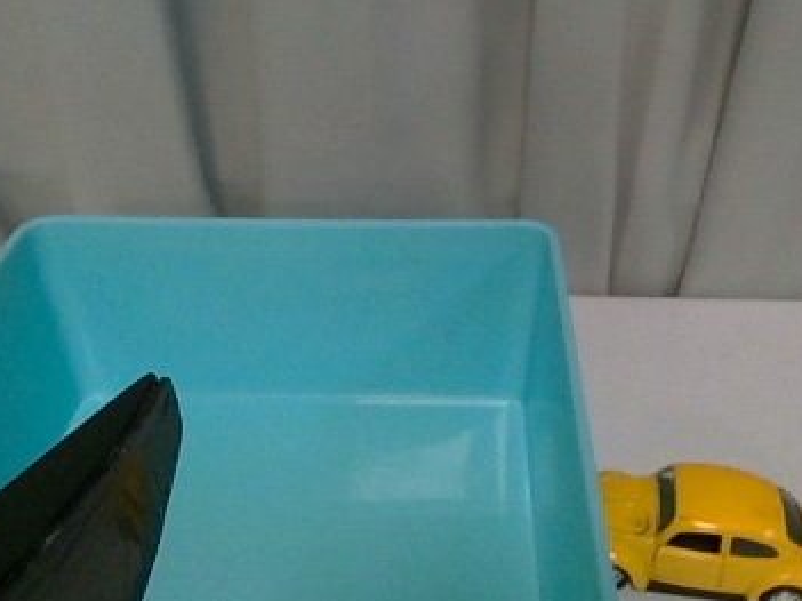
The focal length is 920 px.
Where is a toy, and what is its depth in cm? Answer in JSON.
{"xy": [704, 531], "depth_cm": 34.5}
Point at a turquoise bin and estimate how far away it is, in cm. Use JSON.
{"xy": [385, 549], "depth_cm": 38.1}
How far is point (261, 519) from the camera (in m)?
0.395
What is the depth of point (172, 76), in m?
0.444
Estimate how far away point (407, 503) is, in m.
0.402
